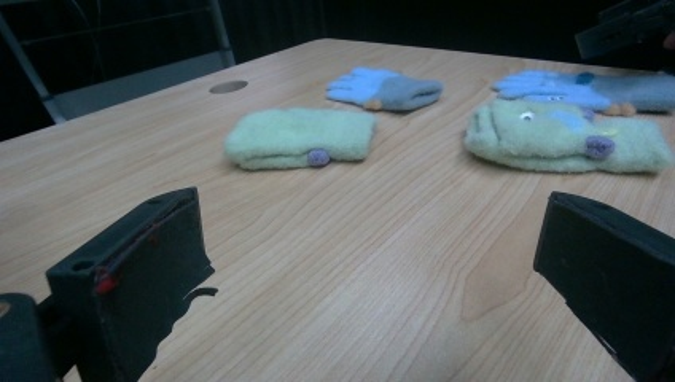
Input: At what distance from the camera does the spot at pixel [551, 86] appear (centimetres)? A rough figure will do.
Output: 32 centimetres.
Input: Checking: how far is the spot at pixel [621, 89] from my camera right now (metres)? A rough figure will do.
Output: 0.29 metres.
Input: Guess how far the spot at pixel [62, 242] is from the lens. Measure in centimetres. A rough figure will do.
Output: 21 centimetres.
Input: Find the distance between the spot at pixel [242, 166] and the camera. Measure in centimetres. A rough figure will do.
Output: 26 centimetres.
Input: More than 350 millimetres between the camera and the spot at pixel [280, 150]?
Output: Nope.
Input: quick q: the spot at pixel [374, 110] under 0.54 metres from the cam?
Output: Yep.
